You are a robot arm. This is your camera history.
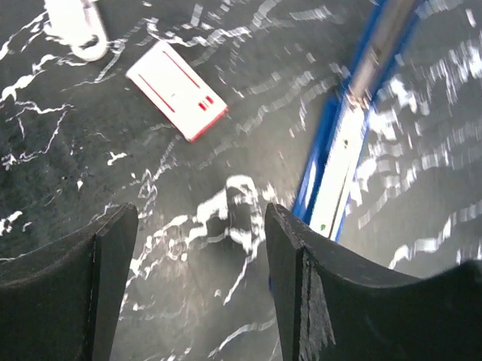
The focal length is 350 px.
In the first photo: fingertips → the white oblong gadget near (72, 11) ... 186 mm
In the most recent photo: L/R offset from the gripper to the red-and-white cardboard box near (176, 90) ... left: 19 mm
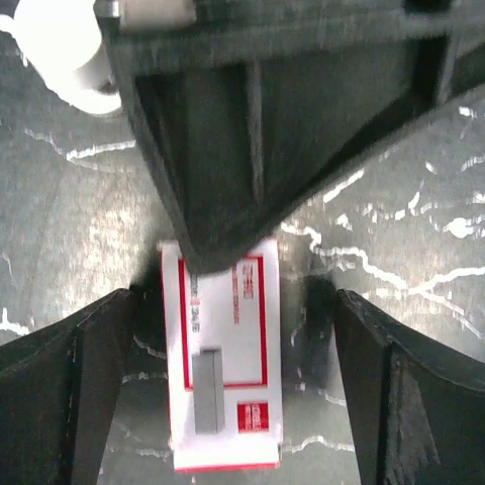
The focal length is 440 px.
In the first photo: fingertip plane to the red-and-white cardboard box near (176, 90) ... 125 mm
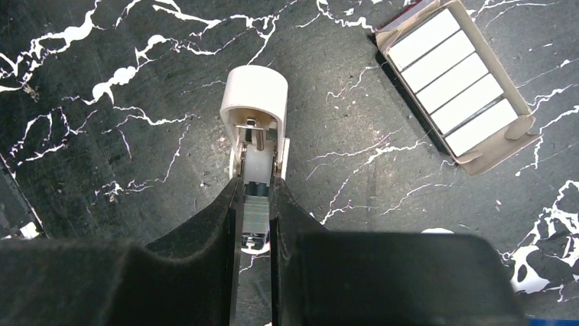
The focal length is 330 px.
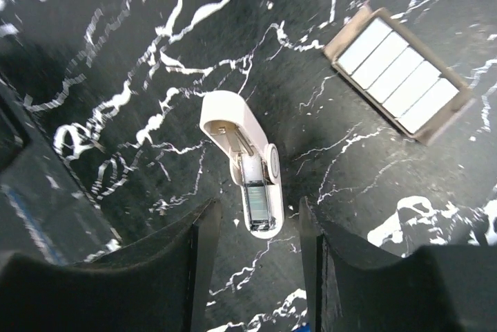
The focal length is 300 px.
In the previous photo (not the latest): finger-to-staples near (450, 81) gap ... 108 mm
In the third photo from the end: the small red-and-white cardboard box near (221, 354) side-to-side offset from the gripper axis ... left: 3 mm
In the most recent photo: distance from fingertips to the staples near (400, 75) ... 116 mm
